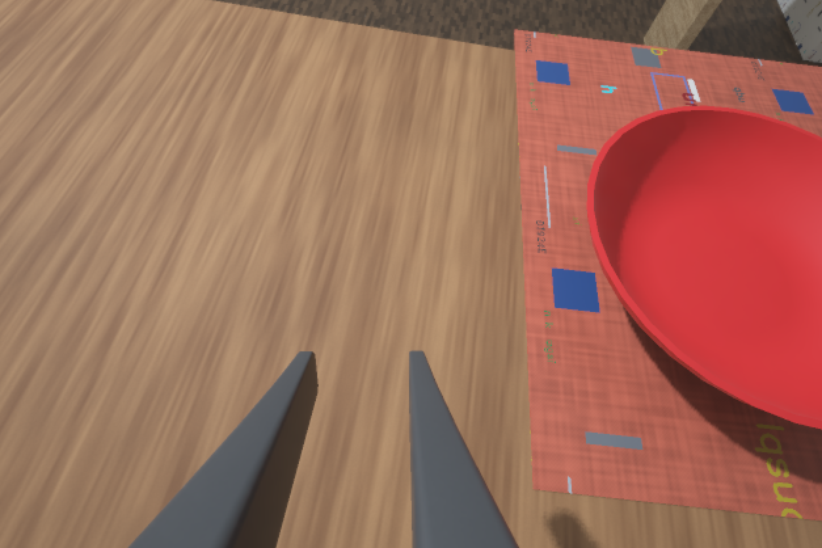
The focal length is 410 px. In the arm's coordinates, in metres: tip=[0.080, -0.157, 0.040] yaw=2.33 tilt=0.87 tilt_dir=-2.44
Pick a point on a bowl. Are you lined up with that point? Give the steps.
Bowl: pixel (746, 257)
Spot straight below the gripper: (367, 414)
Offset right in the image: about 0.185 m
Offset up in the image: about 0.076 m
Image right, in the arm's axes = (cos(yaw), sin(yaw)) = (cos(2.33), sin(2.33)) = (-0.688, 0.725)
Image up, in the arm's axes = (-sin(yaw), cos(yaw)) = (-0.725, -0.688)
Move = offset right * image right + offset up * image up = 0.185 * (-0.688, 0.725) + 0.076 * (-0.725, -0.688) = (-0.182, 0.082) m
New position = tip + move = (0.080, -0.157) + (-0.182, 0.082) = (-0.102, -0.075) m
Distance to move = sqrt((-0.182)^2 + 0.082^2) = 0.200 m
Lined up (within 0.02 m)? 0.200 >= 0.02, so no
